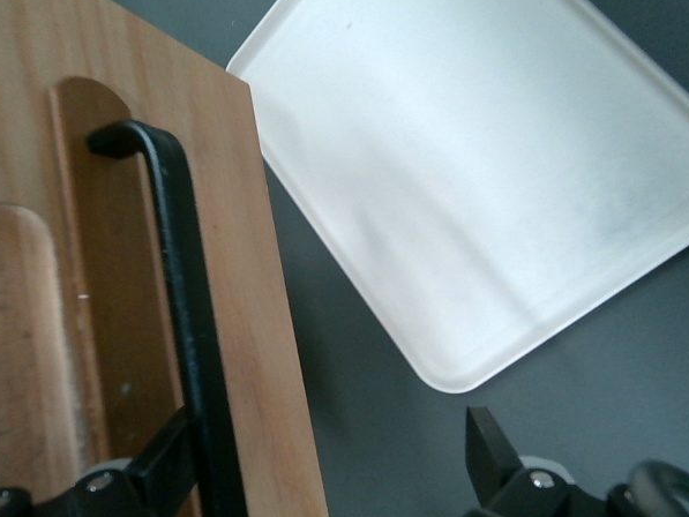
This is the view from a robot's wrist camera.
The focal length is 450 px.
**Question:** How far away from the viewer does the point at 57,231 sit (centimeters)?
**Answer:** The estimated depth of the point at 57,231 from the camera is 13.9 centimetres.

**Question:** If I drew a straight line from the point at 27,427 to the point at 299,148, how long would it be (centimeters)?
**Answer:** The distance of the point at 27,427 from the point at 299,148 is about 33.0 centimetres.

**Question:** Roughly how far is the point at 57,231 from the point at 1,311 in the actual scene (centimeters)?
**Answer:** Measured point to point, the point at 57,231 and the point at 1,311 are 2.7 centimetres apart.

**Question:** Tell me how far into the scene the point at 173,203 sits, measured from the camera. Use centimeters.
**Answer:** The camera is separated from the point at 173,203 by 14.0 centimetres.

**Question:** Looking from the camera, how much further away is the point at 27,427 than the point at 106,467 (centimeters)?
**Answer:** Behind the point at 106,467, at a greater camera distance, sits the point at 27,427, by 2.1 centimetres.

